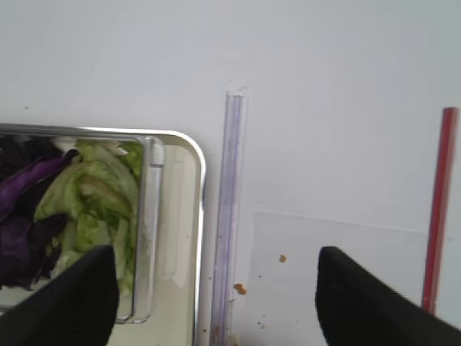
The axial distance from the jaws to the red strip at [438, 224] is 16.4 centimetres.
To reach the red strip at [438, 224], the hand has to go right.
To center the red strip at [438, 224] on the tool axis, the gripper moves 17.7 centimetres right and 7.4 centimetres down.
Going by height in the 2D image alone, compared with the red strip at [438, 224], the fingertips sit lower.
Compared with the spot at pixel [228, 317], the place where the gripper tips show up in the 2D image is higher.
